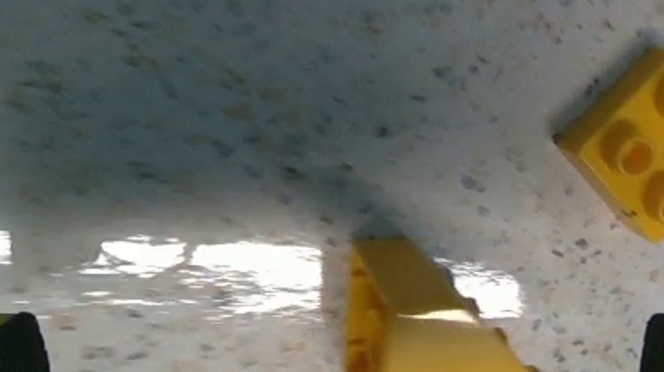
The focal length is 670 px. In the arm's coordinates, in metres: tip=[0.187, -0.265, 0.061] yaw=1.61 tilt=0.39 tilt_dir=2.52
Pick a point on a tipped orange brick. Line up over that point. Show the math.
Tipped orange brick: at (438, 369)
Where the gripper would land: (287, 230)
Gap right in the image ≈ 0.021 m
Gap up in the image ≈ -0.016 m
Image right, in the arm's axes = (cos(yaw), sin(yaw)) = (cos(1.61), sin(1.61)) = (-0.039, 0.999)
Image up, in the arm's axes = (-sin(yaw), cos(yaw)) = (-0.999, -0.039)
Move = gap right × image right + gap up × image up = 0.021 × (-0.039, 0.999) + (-0.016) × (-0.999, -0.039) = (0.015, 0.022) m
New position = tip + move = (0.187, -0.265) + (0.015, 0.022) = (0.202, -0.243) m
Distance to move = √(0.015² + 0.022²) = 0.027 m
Lined up to begin with (within 0.02 m)? 0.027 ≥ 0.02, so no
